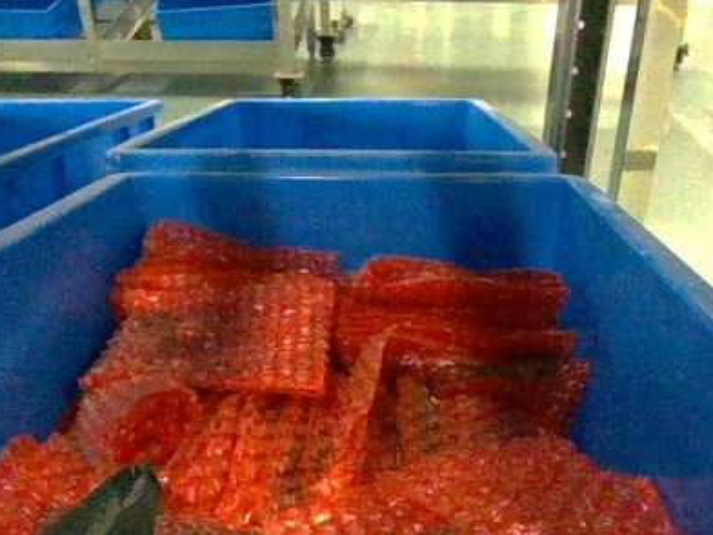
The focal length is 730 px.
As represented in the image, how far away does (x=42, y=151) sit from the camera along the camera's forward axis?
2.171 ft

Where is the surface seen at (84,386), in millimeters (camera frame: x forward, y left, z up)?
(407, 151, -67)

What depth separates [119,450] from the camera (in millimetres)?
327

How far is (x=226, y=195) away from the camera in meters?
0.545

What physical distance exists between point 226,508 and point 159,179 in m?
0.309

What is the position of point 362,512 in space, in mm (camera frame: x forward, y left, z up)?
(280, -2, -96)

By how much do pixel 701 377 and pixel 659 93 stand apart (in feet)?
1.915

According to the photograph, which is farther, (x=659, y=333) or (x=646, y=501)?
(x=659, y=333)

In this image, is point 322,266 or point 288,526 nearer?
point 288,526

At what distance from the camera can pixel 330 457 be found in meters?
0.334

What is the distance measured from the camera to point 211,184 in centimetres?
54.3

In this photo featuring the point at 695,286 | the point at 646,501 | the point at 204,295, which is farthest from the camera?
the point at 204,295

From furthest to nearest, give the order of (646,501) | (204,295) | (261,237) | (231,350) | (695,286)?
(261,237)
(204,295)
(231,350)
(695,286)
(646,501)

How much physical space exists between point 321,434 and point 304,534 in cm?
8.9

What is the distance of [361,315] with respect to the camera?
45.6cm

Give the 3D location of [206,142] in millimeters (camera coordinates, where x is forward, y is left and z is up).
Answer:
(810, 163, 134)

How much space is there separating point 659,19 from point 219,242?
1.695 feet

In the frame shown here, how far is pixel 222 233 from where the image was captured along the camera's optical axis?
0.525 meters

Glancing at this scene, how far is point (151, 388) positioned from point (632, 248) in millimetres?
249

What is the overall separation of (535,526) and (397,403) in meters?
0.164

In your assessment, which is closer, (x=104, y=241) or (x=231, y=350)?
(x=231, y=350)

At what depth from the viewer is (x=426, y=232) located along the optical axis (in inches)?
21.65

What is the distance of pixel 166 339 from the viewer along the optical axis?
1.427 ft
